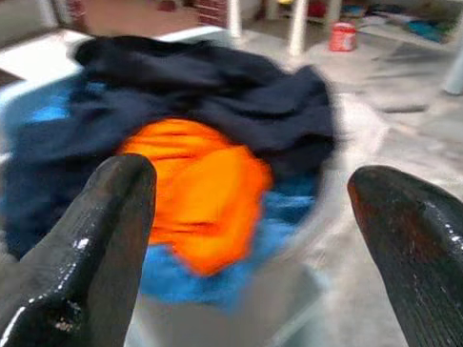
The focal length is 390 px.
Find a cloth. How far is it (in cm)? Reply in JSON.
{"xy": [272, 111], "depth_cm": 46.9}
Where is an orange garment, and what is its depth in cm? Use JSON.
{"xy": [212, 182], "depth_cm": 35.3}
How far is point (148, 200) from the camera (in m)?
0.093
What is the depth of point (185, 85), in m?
0.457
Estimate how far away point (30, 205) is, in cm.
35.1
